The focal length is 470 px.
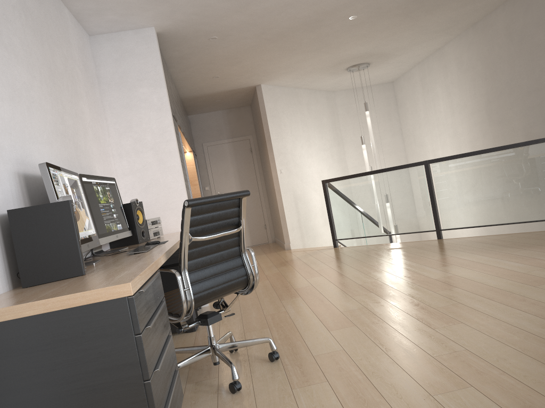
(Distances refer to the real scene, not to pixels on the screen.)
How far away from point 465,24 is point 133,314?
6298 millimetres

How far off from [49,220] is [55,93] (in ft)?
4.64

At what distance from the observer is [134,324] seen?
1513 millimetres

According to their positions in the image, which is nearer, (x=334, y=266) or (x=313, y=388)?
(x=313, y=388)

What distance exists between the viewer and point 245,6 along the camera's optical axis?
438 centimetres

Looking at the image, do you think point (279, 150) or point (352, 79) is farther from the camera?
point (352, 79)

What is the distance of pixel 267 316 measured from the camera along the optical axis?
3698 mm

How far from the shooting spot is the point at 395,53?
7193mm

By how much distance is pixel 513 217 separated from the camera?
5.36 m

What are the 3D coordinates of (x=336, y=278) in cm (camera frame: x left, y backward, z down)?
(-63, -470, 74)

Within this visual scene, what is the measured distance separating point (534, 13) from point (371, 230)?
3182mm

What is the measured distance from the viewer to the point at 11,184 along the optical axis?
216 centimetres

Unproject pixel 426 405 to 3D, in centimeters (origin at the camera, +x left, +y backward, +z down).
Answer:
(-61, -189, 81)

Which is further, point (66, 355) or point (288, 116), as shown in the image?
point (288, 116)

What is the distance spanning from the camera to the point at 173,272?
2.32 metres

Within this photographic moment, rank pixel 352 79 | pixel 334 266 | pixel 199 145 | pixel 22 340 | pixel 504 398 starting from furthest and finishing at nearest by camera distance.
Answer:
pixel 199 145 → pixel 352 79 → pixel 334 266 → pixel 504 398 → pixel 22 340

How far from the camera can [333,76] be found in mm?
7977

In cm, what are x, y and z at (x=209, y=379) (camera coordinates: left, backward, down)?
(35, -261, 97)

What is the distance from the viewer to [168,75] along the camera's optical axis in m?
5.34

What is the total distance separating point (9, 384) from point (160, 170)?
3137 millimetres

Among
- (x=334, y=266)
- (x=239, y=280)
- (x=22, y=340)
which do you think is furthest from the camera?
(x=334, y=266)

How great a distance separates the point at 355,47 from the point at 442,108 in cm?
213

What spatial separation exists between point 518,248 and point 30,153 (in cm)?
421
